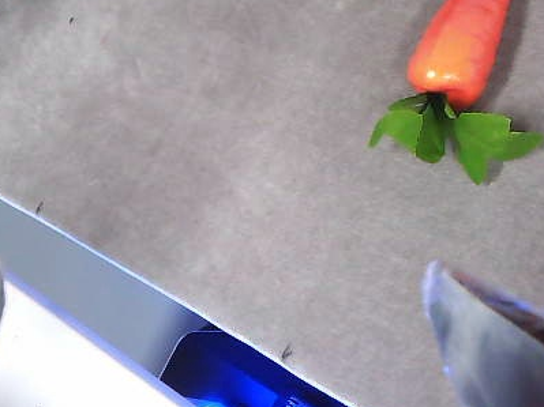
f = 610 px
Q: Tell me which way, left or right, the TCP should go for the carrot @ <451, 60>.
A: right
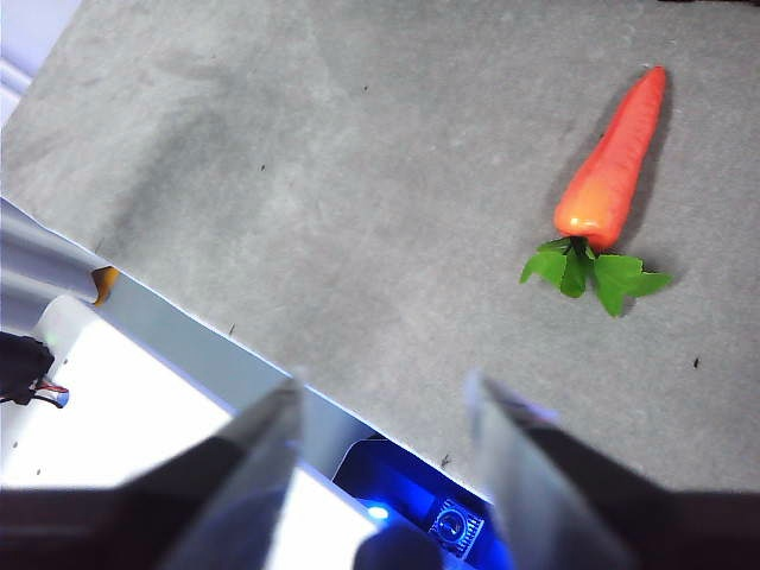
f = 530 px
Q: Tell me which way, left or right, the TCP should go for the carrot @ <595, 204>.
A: right
